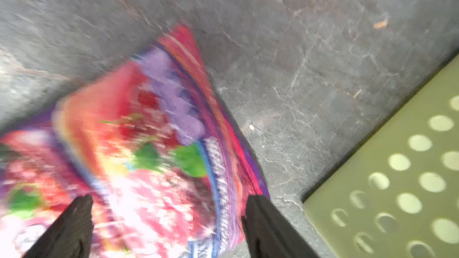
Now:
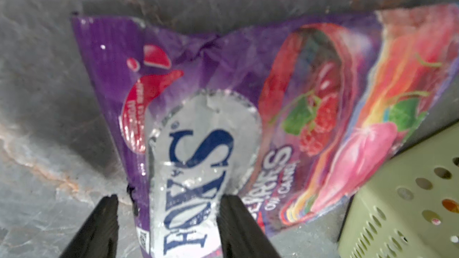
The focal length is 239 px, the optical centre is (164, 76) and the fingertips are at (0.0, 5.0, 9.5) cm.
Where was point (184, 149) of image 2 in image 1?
out of view
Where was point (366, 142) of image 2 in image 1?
[136, 190]
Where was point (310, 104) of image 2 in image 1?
[27, 191]
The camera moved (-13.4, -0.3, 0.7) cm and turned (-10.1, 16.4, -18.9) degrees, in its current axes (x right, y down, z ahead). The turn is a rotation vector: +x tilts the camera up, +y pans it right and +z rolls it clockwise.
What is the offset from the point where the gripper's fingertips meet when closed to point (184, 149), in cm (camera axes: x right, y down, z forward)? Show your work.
Match in image 1: out of view, so can't triangulate
Estimated depth ≈ 7.0 cm
Right of the camera = (x - centre x) · depth / focal length = (184 - 164) · 7.0 / 239 = 0.6 cm
Down from the camera = (y - centre y) · depth / focal length = (149 - 76) · 7.0 / 239 = 2.1 cm
From the fingertips = (right, down, depth) - fingertips = (0.6, 2.1, 7.0) - (0.0, 5.0, 9.5) = (0.6, -2.9, -2.5) cm
Between the fingers? no
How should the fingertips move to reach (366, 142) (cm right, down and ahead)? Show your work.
Match in image 1: (136, 190)
Lens distortion: small
Without the rotation = (136, 190) rotated by (10.1, -16.4, 18.9) degrees = (36, 124)
Parallax in x = 36 - 366 = -330 px
Pixels from centre = 36 - 164 = -128 px
Depth = (focal length · move right - pixels from centre · move ahead) / parallax = (239 · (-13.4) - (-128) · 0.7) / (-330) = (-3202.6 - (-89.6)) / (-330) = -3113 / (-330) = 9.4 cm
Right of the camera = (x - centre x) · depth / focal length = (366 - 164) · 9.4 / 239 = 7.9 cm
Down from the camera = (y - centre y) · depth / focal length = (142 - 76) · 9.4 / 239 = 2.6 cm
From the fingertips = (right, down, depth) - fingertips = (7.9, 2.6, 9.4) - (0.0, 5.0, 9.5) = (7.9, -2.4, -0.1) cm
Between the fingers? no
